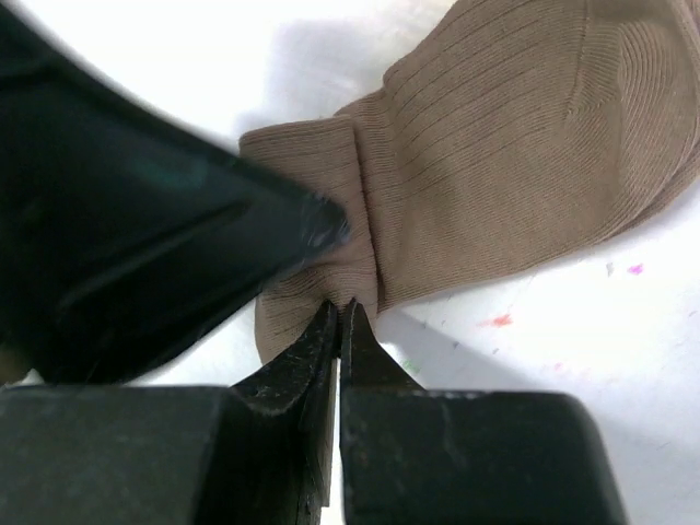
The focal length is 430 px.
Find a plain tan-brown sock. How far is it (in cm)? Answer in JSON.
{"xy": [533, 130], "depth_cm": 12.7}
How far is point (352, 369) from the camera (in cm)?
8.7
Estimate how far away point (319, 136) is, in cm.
13.9
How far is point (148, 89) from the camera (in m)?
0.224
